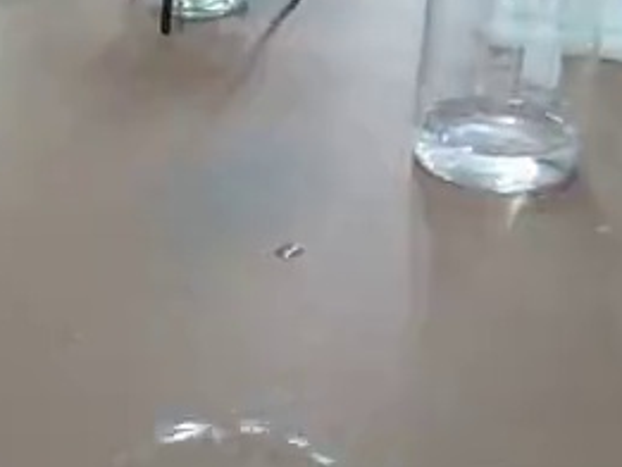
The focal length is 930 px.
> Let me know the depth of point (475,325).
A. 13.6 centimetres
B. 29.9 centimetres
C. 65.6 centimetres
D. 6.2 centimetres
B.
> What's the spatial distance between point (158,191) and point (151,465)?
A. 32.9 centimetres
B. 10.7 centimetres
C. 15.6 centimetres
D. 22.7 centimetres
C.
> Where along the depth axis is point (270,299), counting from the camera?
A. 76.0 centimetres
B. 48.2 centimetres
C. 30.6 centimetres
C.
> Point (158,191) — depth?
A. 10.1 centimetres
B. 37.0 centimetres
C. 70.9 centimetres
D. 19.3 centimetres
B.
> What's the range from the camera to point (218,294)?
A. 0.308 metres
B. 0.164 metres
A.
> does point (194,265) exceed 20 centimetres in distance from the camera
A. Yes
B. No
A.
